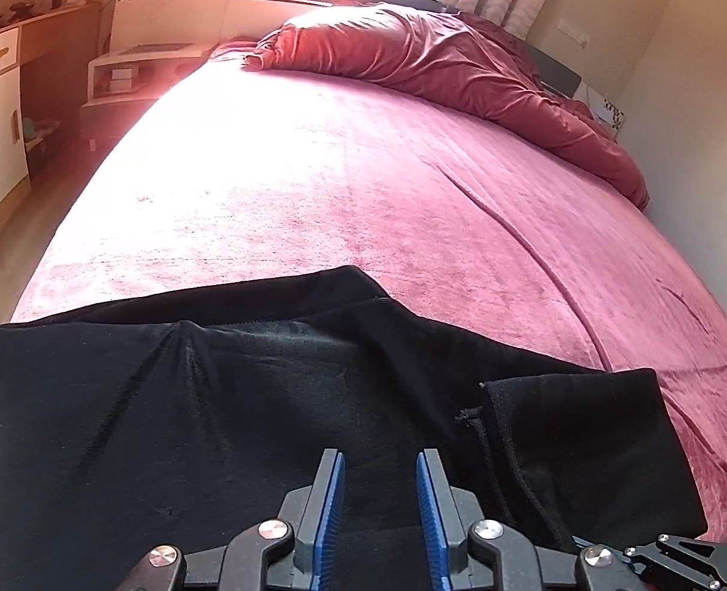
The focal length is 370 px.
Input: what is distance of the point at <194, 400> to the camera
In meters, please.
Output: about 0.192m
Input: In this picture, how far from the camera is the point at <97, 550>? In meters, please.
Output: about 0.112m
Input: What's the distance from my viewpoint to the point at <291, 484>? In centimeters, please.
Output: about 17.5cm
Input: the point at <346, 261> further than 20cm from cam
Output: yes
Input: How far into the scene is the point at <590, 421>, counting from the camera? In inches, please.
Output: about 8.7in
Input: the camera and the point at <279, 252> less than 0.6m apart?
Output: yes
